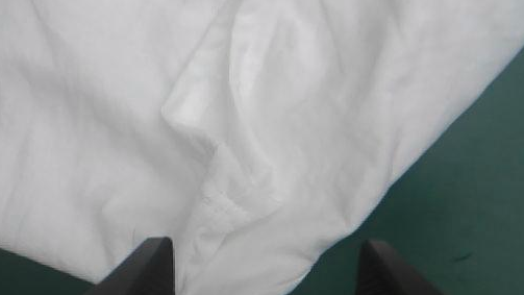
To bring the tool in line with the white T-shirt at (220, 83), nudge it left.
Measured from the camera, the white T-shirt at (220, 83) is 9 in away.
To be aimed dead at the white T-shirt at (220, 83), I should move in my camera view up.
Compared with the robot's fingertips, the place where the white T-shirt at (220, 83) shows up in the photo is higher.
